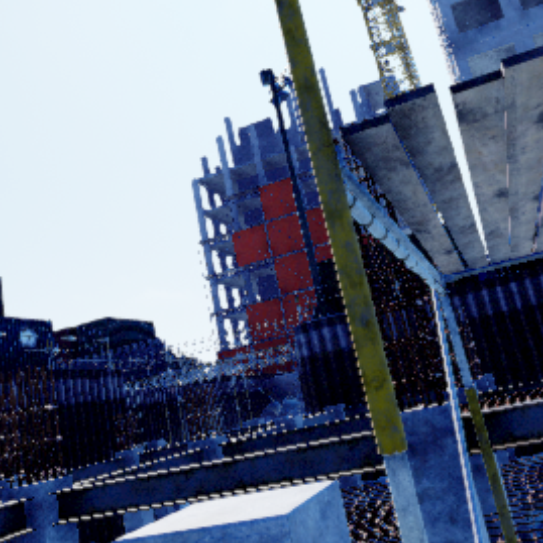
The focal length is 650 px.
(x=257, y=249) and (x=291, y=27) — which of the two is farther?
(x=257, y=249)

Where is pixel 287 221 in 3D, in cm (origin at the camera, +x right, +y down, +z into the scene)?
(171, -543, 6685)

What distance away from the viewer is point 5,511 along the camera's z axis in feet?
25.8

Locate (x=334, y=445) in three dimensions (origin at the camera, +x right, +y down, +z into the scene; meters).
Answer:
(0.69, 1.88, 7.22)

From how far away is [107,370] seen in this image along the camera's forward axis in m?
26.8

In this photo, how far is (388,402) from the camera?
2.07 meters

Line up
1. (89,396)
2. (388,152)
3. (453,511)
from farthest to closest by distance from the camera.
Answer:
(89,396) → (453,511) → (388,152)

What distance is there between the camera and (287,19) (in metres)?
2.34

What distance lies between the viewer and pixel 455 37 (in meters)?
40.7

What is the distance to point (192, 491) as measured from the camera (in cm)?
772

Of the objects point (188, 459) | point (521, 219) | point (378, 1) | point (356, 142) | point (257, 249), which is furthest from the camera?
point (257, 249)

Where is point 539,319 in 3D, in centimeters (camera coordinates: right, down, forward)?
(929, 160, 2250)

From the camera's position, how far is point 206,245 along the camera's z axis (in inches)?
2832

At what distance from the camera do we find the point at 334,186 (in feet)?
7.25

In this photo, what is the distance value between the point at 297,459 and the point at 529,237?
3.75m

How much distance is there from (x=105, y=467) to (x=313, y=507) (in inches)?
676

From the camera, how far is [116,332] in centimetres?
4492

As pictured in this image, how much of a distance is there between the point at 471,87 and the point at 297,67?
617 mm

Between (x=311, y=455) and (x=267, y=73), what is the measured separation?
23343mm

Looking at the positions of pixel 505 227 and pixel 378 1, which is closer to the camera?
pixel 505 227

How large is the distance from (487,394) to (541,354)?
40.7 ft

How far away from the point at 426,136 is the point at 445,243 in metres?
2.11
